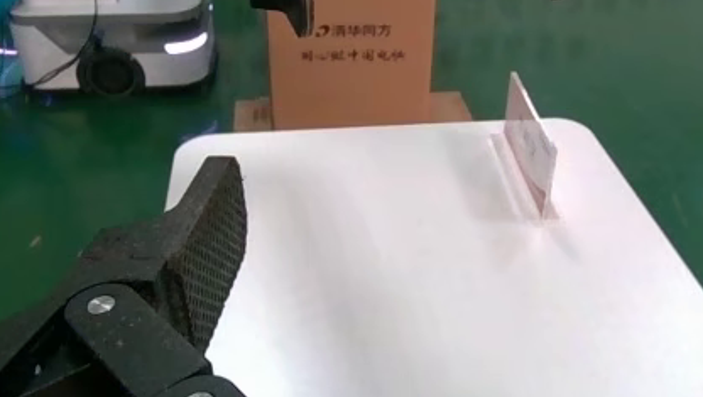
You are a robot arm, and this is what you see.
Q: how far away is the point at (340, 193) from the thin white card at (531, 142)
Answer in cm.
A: 24
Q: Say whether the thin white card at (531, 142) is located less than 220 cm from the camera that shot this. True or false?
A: True.
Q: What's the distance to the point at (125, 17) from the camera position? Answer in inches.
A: 100
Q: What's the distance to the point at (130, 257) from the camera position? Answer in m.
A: 0.12
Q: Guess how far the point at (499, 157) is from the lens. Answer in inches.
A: 36
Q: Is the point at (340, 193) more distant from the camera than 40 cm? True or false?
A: True.
